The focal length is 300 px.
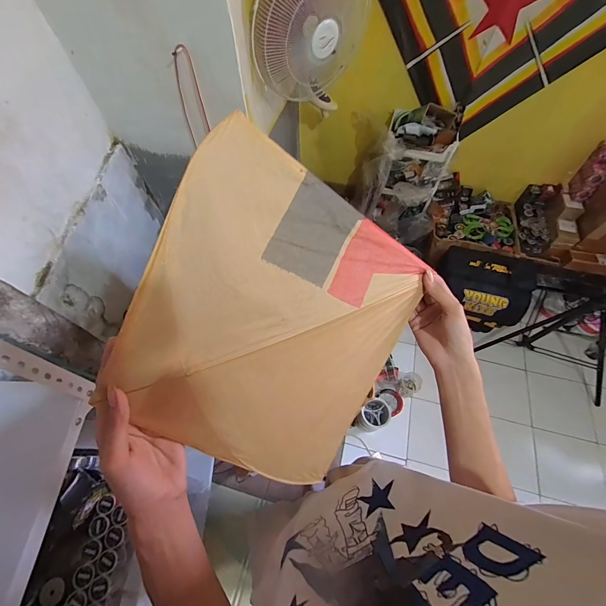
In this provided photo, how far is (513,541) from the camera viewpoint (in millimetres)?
257

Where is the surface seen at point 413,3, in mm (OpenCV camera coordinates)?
(434, -1183, 1181)

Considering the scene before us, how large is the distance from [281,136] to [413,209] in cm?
85.6

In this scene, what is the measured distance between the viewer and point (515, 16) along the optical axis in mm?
1138

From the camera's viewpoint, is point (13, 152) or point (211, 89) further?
point (211, 89)

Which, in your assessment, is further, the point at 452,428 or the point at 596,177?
the point at 596,177

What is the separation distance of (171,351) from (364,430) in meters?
1.393

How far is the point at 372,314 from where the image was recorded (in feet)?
1.258

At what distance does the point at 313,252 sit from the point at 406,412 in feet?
4.549

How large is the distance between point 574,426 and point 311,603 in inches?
73.12

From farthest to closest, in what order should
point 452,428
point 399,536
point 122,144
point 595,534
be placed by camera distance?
point 122,144 > point 452,428 > point 399,536 > point 595,534

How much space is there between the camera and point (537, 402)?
160.3 cm

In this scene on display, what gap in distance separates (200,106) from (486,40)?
1.176m

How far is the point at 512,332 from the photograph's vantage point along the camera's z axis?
169.8cm

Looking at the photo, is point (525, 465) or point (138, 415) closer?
point (138, 415)

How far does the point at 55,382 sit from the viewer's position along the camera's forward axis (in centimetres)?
46.1

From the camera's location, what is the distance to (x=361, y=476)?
492mm

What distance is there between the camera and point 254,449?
35.9cm

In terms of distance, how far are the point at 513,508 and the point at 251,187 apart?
0.397m

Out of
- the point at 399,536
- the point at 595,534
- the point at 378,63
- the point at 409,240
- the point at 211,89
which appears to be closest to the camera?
the point at 595,534

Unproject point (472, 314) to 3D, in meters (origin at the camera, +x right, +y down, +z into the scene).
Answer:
(0.872, 0.061, 1.540)

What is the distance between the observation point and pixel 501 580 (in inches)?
8.78

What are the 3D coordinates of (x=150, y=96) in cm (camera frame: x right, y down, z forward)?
(-53.8, -72.8, 105.4)
